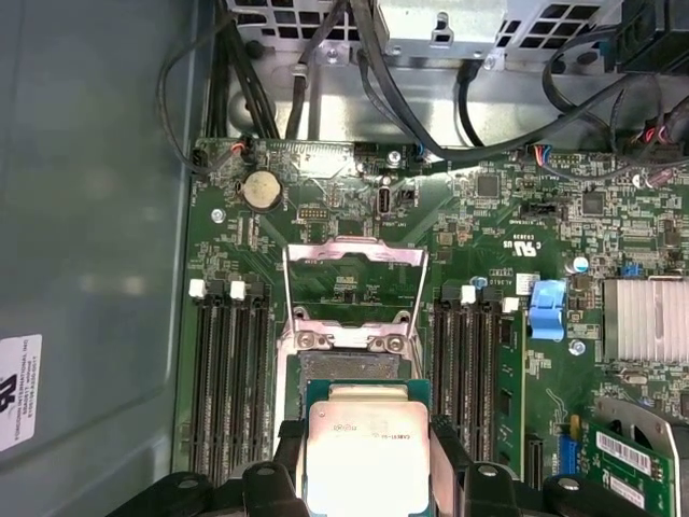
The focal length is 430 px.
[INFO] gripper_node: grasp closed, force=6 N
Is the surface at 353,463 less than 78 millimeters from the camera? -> no
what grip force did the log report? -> The log reported a grip force of 6 N.
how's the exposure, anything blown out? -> The scene is brightly lit, and the top of the part in the gripper is washed out to near white.
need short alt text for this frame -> Gripper holding a CPU over a motherboard
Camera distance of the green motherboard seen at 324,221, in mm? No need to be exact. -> Depth: 232 millimeters.
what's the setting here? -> It's the inside of an open metal computer chassis with a green circuit board mounted in it.
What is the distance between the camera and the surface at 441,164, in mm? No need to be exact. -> 234 millimeters, roughly.
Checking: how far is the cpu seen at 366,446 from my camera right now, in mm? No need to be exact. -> The cpu seen at 366,446 sits about 147 millimeters away.
